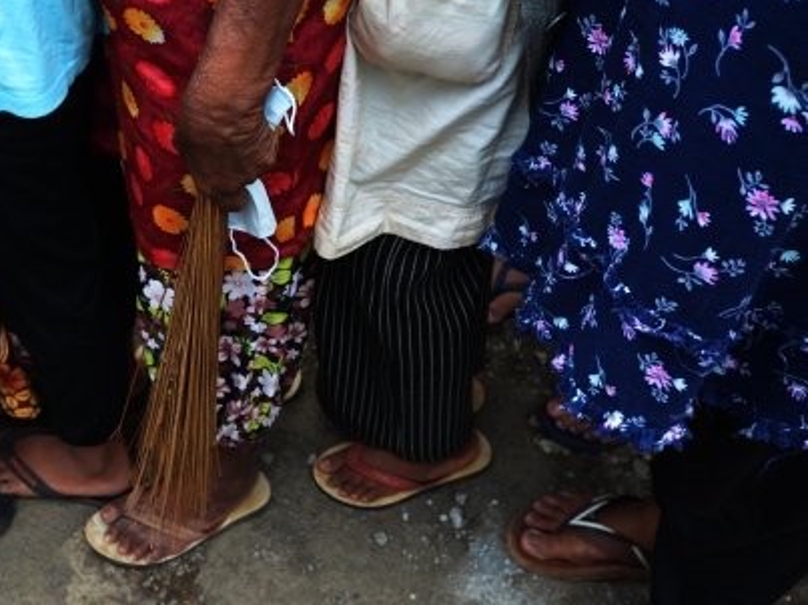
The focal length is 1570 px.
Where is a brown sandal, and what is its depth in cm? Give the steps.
Position in the image: (580, 567)
Endpoints: (508, 543), (644, 553)
Apparent size = sqrt((644 - 508)**2 + (553 - 543)**2) = 136 px
Real size ~ 18.1 cm
Depth = focal length * real size / apparent size = 1570 * 18.1 / 136 = 208.9 cm
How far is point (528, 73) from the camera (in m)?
1.63
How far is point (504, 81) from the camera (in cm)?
164.1
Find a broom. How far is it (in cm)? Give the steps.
Position in the image: (185, 385)
Endpoints: (165, 529), (209, 201)
Apparent size = sqrt((209 - 165)**2 + (529 - 201)**2) = 331 px
Real size ~ 39.7 cm
Depth = focal length * real size / apparent size = 1570 * 39.7 / 331 = 188.3 cm
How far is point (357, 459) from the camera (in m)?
2.16
